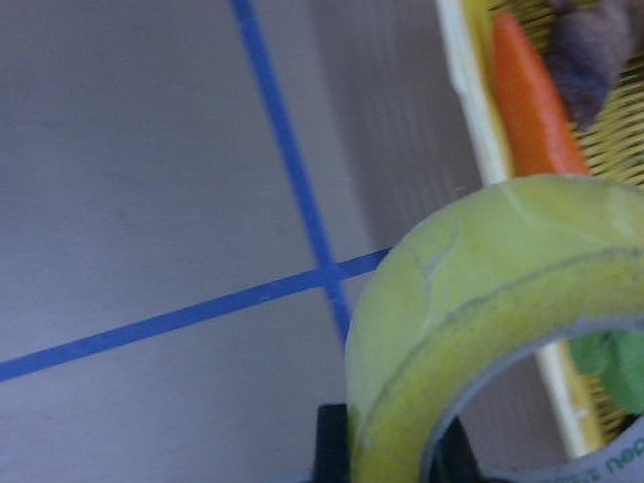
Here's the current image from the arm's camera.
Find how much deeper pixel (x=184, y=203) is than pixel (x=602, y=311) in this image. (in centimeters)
Roughly 20.8 cm
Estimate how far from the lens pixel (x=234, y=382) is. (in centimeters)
Roughly 35.6 cm
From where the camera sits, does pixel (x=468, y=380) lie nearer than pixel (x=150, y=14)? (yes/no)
Yes
